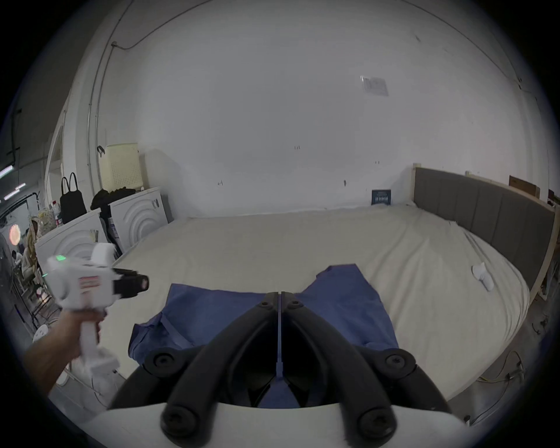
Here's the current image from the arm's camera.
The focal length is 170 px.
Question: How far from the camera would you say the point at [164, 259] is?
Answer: 66.6 cm.

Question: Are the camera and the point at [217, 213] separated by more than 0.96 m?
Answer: Yep.

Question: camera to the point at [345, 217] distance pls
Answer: 94.4 cm.

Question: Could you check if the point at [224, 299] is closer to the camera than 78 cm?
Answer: Yep.

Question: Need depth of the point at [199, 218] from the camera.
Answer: 124.9 cm.

